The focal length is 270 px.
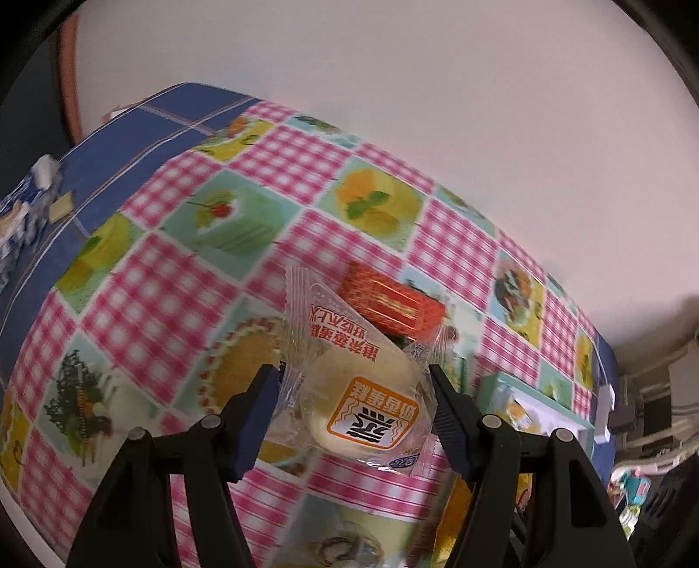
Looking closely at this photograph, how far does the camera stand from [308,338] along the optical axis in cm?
10.3

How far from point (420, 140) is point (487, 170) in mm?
106

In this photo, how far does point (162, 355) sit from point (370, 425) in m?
0.182

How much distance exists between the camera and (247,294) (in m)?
0.225

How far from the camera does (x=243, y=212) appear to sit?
10.14 inches

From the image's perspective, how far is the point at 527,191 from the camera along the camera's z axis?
1.012 ft

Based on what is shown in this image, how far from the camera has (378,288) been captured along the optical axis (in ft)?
0.837

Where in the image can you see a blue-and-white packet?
[22, 219]

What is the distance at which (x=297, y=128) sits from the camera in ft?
1.095

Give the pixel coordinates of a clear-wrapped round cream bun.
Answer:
[363,406]

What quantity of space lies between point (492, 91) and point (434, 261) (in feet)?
0.815

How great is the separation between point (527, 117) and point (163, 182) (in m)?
0.464

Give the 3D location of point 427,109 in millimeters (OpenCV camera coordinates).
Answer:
(108, -262, 290)

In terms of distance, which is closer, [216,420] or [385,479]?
[216,420]

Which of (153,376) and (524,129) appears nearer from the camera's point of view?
(153,376)

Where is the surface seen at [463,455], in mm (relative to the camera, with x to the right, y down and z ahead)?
(34, 46, 65)

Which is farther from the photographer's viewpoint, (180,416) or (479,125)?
(479,125)

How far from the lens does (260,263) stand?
0.241 m

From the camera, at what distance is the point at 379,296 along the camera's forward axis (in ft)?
0.826
